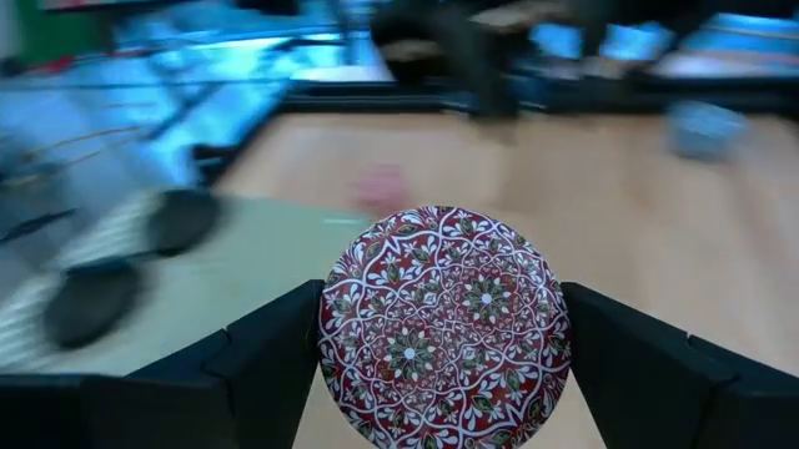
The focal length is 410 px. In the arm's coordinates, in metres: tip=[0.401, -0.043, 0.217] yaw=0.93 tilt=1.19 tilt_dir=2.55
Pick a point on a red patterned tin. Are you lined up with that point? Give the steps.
Red patterned tin: at (445, 327)
Where the gripper would land if it went straight down: (440, 298)
Error right in the picture: about 0.000 m
Error up in the picture: about -0.015 m
Picture right, in the arm's axes = (cos(yaw), sin(yaw)) = (cos(0.93), sin(0.93)) = (0.598, 0.802)
Picture up, in the arm's axes = (-sin(yaw), cos(yaw)) = (-0.802, 0.598)
Move = error right * picture right + error up * picture up = 0.000 * (0.598, 0.802) + (-0.015) * (-0.802, 0.598) = (0.012, -0.009) m
New position = tip + move = (0.401, -0.043) + (0.012, -0.009) = (0.413, -0.052) m
Length of the move = sqrt(0.012^2 + (-0.009)^2) = 0.015 m
Lined up (within 0.02 m)? 0.015 < 0.02, so yes
